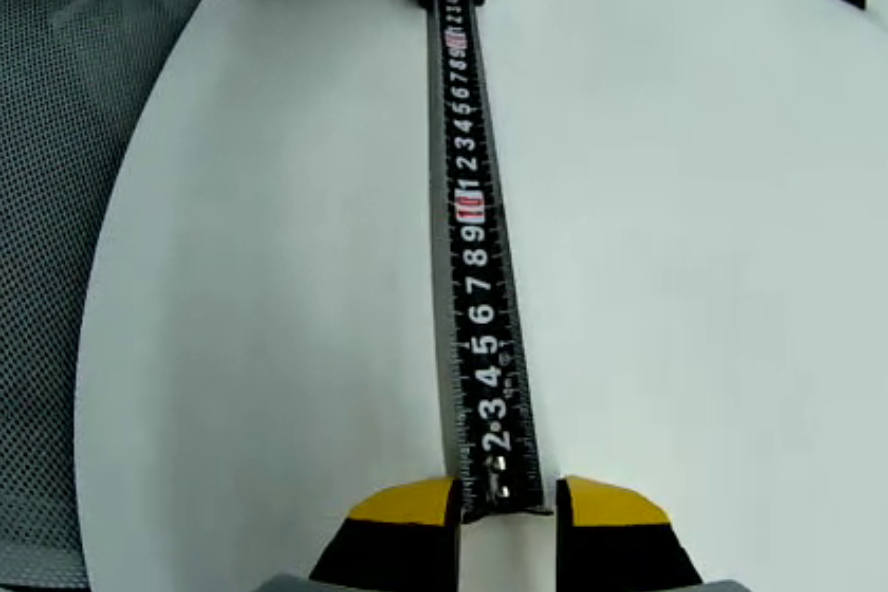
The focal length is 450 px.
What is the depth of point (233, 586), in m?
0.10
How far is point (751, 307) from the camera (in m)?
0.16
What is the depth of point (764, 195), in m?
0.18
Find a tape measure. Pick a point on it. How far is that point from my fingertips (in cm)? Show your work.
Where the fingertips would meet: at (521, 461), depth ≈ 12.5 cm
Tape measure: at (483, 354), depth ≈ 13.9 cm
Ahead = object depth - fingertip depth = 13.9 - 12.5 = 1.4 cm
Right of the fingertips ≈ -1.2 cm
Down from the fingertips ≈ -3.1 cm
Distance = √(ahead² + right² + down²) = √(1.4² + (-1.2)² + (-3.1)²) = 3.6 cm
